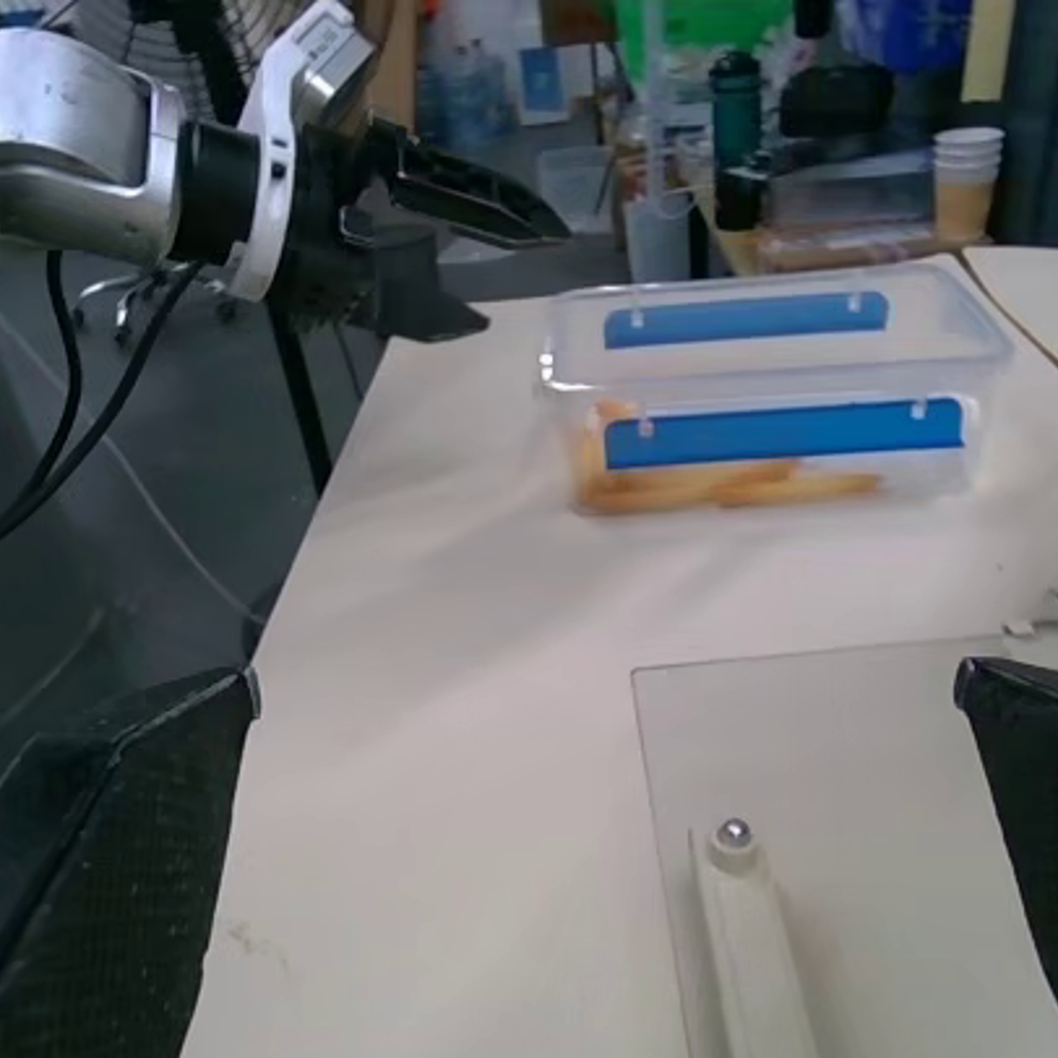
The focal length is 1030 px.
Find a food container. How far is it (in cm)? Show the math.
Location: (801, 389)
Endpoints: (546, 405), (993, 373)
Size in pixels = √((993 - 546)² + (405 - 373)²) = 448 px
Real size ≈ 18.3 cm
Depth = focal length × real size / size in pixels = 1030 × 18.3 / 448 = 42.1 cm
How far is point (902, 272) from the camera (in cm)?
51.3
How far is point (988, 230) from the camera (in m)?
1.07
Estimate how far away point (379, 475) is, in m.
0.51
